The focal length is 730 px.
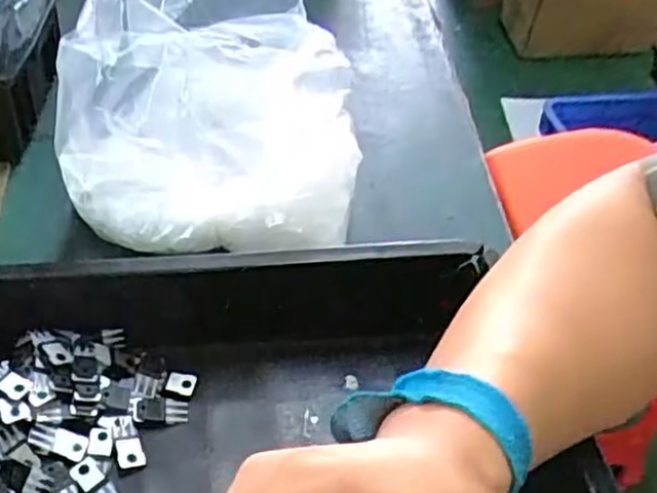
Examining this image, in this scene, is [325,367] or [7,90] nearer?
[325,367]

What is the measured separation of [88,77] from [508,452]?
30.6 cm

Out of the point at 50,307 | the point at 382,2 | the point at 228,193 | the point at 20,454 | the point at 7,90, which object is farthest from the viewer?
the point at 382,2

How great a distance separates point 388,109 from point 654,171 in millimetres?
355

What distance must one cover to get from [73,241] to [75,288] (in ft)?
0.383

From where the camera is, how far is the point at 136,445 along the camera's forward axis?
1.359ft

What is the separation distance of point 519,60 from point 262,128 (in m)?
2.017

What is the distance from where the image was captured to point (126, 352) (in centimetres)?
45.7

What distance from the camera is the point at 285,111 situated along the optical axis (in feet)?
1.609

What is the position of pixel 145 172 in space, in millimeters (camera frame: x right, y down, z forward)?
(-118, -48, 464)

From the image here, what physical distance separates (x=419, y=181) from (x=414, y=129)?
7.5 cm

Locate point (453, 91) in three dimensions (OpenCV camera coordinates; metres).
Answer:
(0.115, -0.149, 0.775)

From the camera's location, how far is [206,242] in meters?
0.527

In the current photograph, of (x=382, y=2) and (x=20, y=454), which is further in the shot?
(x=382, y=2)

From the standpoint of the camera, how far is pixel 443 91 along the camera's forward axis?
77.3cm

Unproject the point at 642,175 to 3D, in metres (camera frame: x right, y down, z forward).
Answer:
(0.151, -0.033, 0.405)

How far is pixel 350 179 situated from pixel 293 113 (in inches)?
3.26

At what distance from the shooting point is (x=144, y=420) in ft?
1.408

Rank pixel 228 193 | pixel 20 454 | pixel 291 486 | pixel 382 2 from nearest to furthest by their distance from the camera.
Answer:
pixel 291 486 → pixel 20 454 → pixel 228 193 → pixel 382 2

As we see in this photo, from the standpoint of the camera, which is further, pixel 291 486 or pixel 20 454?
pixel 20 454

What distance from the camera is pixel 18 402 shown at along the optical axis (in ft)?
1.329

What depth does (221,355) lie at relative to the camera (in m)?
0.479

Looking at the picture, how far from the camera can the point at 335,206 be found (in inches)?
21.12
